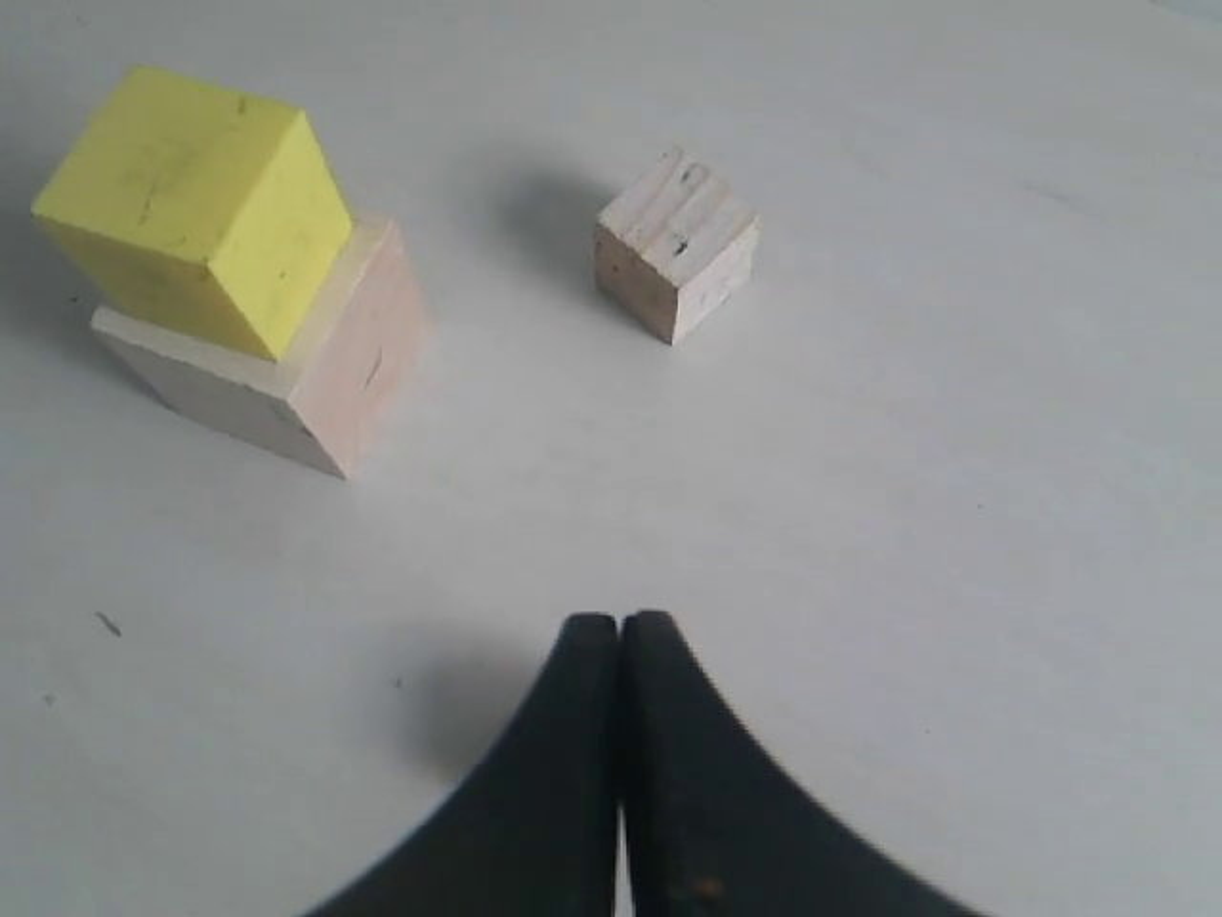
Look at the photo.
Query: Should the yellow cube at (197, 201) go left or right if it is to be horizontally centred in this photo?
Result: right
Query: Quick one: the small cube at (676, 237) narrower than 0.03 m? Reply YES or NO.
Result: NO
Query: Which direction, right or left, would a robot push the small cube at (676, 237) to get it to the yellow cube at (197, 201)?
Result: left
